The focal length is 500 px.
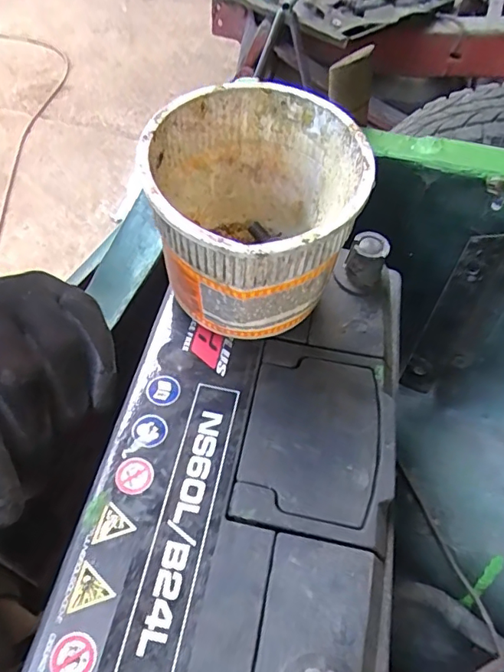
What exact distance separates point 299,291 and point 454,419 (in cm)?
22.0

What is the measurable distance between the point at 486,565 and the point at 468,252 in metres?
0.199

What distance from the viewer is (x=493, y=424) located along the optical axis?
349 millimetres

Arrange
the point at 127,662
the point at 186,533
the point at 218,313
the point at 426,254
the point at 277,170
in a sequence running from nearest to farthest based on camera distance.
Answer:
the point at 127,662
the point at 186,533
the point at 218,313
the point at 277,170
the point at 426,254

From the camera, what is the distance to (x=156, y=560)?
0.182 m

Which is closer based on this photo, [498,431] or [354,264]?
[354,264]

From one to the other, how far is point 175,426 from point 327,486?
0.223 feet

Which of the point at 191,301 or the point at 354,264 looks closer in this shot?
the point at 191,301

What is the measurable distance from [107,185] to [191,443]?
2.068 m

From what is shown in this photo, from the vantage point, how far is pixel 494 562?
317 mm

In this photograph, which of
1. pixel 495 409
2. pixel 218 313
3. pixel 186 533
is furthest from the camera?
pixel 495 409

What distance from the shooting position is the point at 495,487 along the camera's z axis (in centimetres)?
33.4

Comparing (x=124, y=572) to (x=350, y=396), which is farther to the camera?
(x=350, y=396)

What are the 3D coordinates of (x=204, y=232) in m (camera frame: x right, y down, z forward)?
(-0.016, -0.034, 0.165)

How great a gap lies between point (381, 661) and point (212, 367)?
13.1cm

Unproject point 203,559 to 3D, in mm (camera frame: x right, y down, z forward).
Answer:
(-18, 81, 183)

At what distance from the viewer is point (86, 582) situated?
0.176 metres

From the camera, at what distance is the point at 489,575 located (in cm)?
31.7

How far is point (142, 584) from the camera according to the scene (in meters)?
0.177

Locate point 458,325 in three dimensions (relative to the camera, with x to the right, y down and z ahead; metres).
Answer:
(0.132, -0.007, 0.322)

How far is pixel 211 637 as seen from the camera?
16.9 cm

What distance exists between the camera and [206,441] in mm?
210

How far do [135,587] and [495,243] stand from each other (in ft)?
0.791
